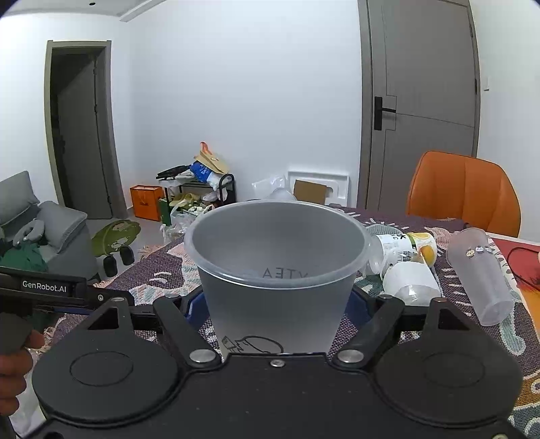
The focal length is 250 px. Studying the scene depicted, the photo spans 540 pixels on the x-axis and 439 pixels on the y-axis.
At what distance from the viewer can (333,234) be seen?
0.407 feet

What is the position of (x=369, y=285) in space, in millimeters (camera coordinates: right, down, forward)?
(136, 91, 346)

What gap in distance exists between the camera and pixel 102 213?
2517 millimetres

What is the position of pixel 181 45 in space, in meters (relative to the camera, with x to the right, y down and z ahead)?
(-0.839, -1.565, 1.697)

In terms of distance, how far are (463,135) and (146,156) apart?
2.80m

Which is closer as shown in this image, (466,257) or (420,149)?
(466,257)

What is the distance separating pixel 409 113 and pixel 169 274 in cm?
170.9

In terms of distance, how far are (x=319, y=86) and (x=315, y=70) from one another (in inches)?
5.01

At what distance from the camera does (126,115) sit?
2140 mm

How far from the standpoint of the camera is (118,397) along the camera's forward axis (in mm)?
35

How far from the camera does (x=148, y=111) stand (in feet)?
6.73

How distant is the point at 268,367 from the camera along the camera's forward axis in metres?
0.05

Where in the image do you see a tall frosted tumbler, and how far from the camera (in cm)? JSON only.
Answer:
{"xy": [479, 275], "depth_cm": 26.4}

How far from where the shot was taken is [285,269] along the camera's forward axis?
0.462ft

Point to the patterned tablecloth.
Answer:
[468, 310]

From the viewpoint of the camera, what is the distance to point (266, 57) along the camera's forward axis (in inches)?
62.12

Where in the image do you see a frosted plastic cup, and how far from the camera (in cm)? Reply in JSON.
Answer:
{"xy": [275, 267], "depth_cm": 14.1}

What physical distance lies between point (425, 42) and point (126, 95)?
8.970ft

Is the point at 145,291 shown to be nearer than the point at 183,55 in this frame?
Yes
